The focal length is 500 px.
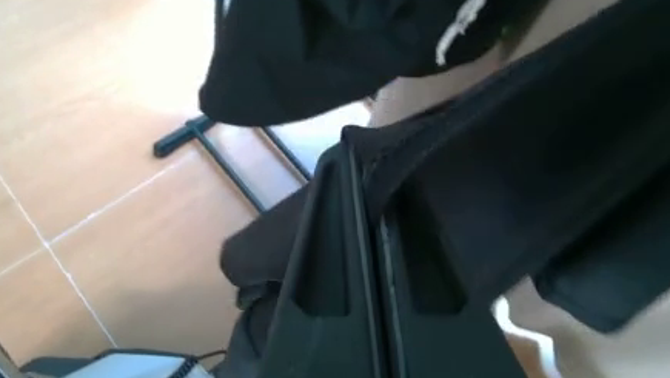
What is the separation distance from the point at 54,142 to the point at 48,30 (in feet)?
1.21

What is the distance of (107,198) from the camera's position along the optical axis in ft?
3.98

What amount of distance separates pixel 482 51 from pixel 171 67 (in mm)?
941

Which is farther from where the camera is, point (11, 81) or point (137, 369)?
point (11, 81)

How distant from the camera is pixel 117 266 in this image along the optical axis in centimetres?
115.2

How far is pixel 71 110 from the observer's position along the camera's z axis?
128.8 centimetres

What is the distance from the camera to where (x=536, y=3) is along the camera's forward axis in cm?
70.4

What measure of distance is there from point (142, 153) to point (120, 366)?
59.4 cm

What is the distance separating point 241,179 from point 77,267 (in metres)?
0.43

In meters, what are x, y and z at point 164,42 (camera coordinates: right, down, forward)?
(-0.502, -0.431, 1.439)

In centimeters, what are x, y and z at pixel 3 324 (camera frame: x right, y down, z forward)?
(-71.6, 29.4, 105.4)

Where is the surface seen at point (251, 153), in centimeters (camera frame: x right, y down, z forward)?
(-21.8, -9.4, 130.2)

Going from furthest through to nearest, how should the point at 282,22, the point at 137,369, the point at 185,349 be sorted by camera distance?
the point at 185,349, the point at 137,369, the point at 282,22

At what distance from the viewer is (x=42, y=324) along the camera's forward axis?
42.13 inches

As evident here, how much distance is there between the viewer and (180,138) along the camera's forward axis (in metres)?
1.30

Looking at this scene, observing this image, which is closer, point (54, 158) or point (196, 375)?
point (196, 375)

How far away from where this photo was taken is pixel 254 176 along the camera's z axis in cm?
127.6

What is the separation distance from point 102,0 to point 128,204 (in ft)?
2.20

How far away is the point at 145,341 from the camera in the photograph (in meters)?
1.10

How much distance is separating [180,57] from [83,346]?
0.81 m

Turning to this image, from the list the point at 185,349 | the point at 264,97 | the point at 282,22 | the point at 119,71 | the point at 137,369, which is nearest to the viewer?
the point at 282,22

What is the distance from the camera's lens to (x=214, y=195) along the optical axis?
1.27m
